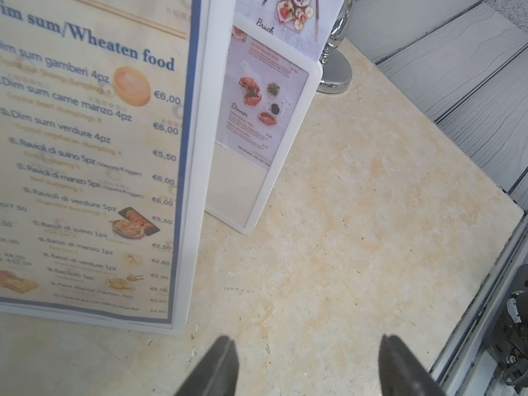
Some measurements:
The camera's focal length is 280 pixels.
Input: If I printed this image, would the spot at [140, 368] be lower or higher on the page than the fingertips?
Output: lower
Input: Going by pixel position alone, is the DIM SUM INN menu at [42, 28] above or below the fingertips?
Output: above
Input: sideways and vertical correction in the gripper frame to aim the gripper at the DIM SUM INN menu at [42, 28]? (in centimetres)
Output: left by 12.0 centimetres, then up by 9.0 centimetres
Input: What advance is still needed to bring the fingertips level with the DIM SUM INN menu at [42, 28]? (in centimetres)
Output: 8.6 centimetres
